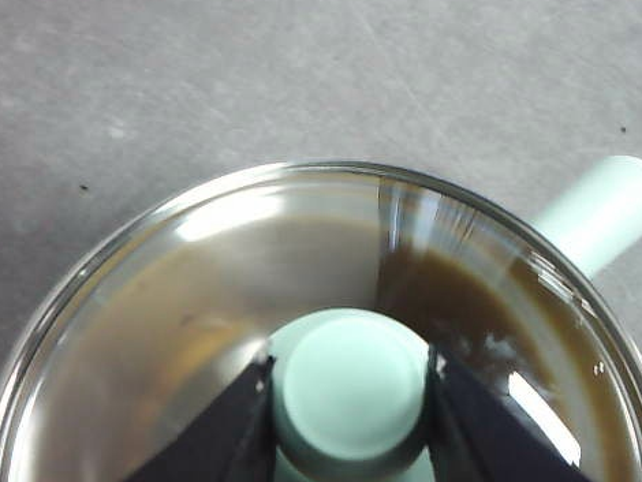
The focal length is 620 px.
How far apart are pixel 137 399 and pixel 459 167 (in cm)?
25.9

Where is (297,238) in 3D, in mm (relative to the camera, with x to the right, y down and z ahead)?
(-7, -1, 176)

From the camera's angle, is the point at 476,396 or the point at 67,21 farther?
the point at 67,21

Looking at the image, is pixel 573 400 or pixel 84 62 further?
pixel 84 62

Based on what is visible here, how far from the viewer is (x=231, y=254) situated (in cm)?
17.1

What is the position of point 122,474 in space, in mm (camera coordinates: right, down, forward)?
(-47, 55, 152)

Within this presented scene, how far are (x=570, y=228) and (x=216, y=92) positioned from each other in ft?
0.78

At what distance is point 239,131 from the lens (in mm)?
364

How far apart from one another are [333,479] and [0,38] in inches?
14.69

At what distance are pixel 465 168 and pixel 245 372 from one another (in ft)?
0.93

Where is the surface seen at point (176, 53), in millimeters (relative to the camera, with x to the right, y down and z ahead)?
(-89, -116, 386)

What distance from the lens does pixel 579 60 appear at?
0.41m

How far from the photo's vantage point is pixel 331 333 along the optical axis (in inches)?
4.45

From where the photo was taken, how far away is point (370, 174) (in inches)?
7.06

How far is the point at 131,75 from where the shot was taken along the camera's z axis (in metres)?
0.38

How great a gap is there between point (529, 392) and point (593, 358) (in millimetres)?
19

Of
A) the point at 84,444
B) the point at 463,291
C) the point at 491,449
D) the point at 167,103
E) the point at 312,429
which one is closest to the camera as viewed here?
the point at 491,449

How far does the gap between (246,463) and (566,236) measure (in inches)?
6.13

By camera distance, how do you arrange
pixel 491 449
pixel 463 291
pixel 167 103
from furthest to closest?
pixel 167 103 > pixel 463 291 > pixel 491 449

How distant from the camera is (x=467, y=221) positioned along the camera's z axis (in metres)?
0.17

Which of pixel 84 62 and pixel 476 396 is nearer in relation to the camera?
pixel 476 396

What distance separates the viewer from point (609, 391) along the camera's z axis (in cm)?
15.4

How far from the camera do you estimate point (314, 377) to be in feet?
0.36
